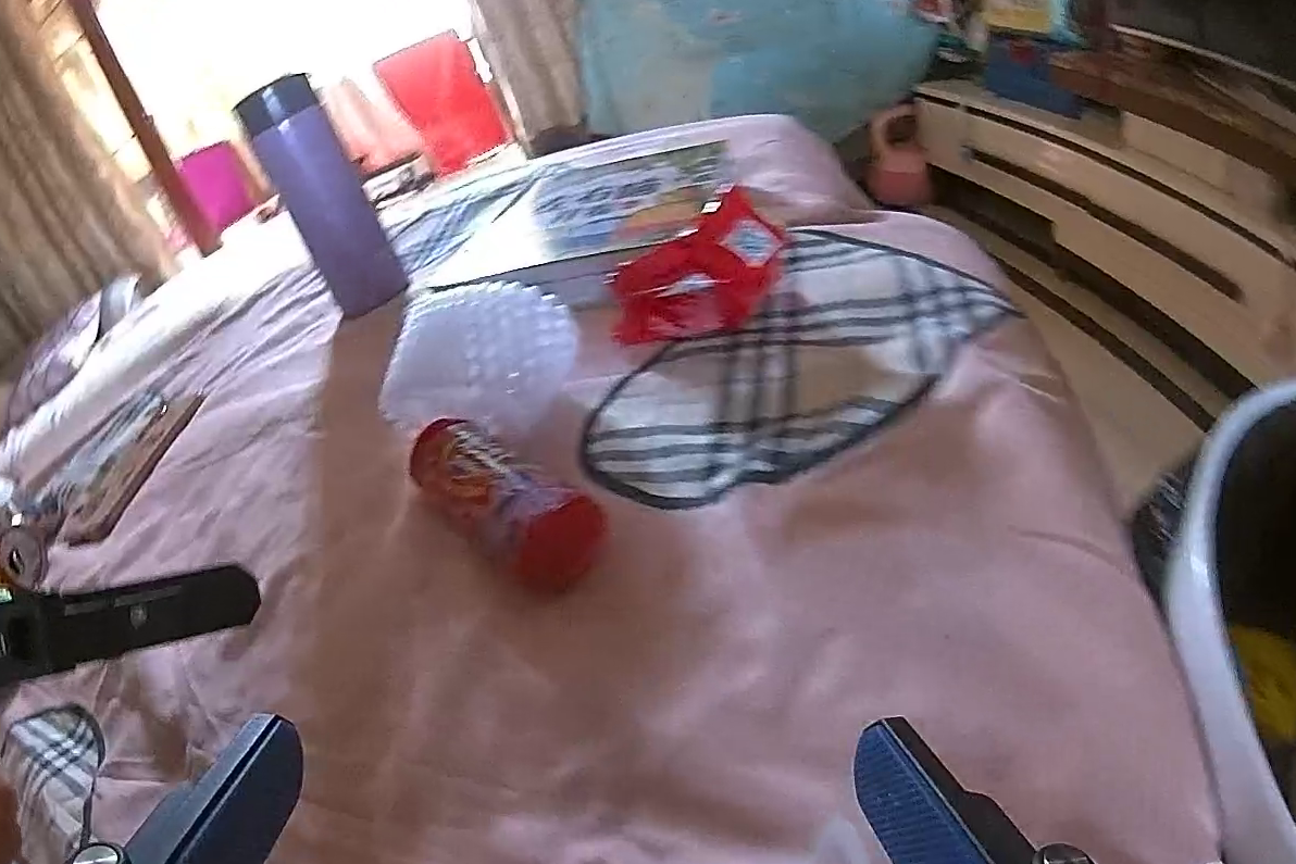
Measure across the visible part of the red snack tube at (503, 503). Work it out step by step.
Physical span ≈ 3.0 cm
Edges: (476, 545), (529, 465)
Apparent span = √((529 - 476)² + (545 - 465)²) = 96 px
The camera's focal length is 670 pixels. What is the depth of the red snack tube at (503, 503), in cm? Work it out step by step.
Distance from the camera = focal length × physical span / apparent span = 670 × 3.0 / 96 = 20.9 cm
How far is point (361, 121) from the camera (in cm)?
243.6
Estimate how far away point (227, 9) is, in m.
1.73
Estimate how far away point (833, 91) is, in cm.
111.7
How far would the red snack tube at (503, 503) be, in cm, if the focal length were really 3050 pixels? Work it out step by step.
Distance from the camera = focal length × physical span / apparent span = 3050 × 3.0 / 96 = 95.3 cm
